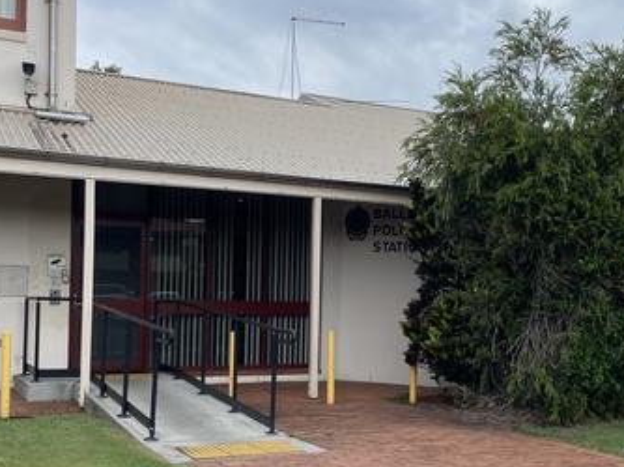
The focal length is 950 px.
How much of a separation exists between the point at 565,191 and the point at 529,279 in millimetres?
1117

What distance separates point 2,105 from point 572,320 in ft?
24.4

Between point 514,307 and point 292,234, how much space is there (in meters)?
4.39

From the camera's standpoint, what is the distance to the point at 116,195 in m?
12.8

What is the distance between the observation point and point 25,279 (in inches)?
475

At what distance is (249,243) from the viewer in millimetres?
13596

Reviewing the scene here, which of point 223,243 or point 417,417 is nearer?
point 417,417

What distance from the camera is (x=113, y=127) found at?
12.4 m

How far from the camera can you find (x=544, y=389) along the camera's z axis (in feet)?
32.6

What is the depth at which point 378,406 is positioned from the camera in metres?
11.4

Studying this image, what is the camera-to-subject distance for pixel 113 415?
9736mm

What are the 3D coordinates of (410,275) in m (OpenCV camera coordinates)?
(1.44, 0.62, 13.86)

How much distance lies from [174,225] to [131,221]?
571 mm

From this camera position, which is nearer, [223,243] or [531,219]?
[531,219]

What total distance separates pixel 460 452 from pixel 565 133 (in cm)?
378

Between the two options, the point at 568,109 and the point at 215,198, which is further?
the point at 215,198

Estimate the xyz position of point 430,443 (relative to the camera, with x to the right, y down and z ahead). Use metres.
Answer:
(1.13, 2.02, 8.93)

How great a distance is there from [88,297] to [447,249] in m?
4.11

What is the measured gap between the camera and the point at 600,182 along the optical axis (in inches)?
391

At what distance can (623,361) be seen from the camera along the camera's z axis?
998 centimetres

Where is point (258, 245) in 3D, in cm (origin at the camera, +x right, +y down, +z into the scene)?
(-74, 18, 1366)
